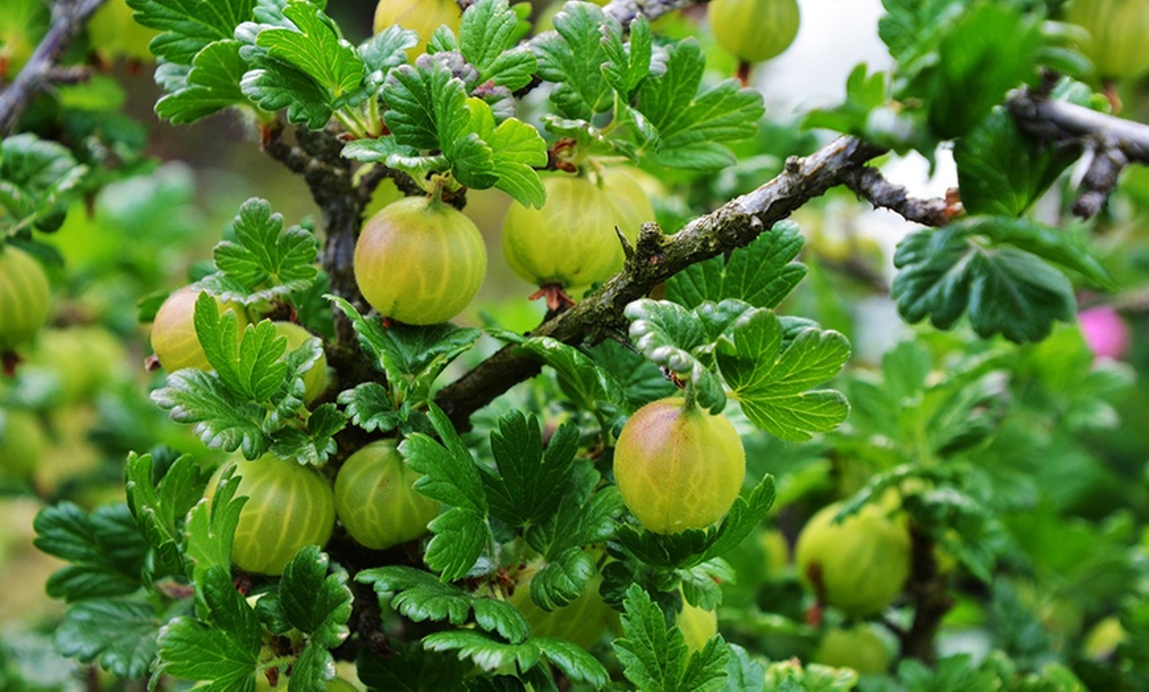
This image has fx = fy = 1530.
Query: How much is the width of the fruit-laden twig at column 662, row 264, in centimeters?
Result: Looks like 0.8 centimeters.
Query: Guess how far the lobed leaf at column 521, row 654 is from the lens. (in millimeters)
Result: I'd say 231 millimeters.
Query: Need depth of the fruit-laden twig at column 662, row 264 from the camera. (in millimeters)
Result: It's about 243 millimeters away.
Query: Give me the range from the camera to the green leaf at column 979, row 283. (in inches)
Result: Roughly 8.9 inches.
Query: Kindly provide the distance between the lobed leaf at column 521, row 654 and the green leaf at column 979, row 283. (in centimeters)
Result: 8.8 centimeters or so.
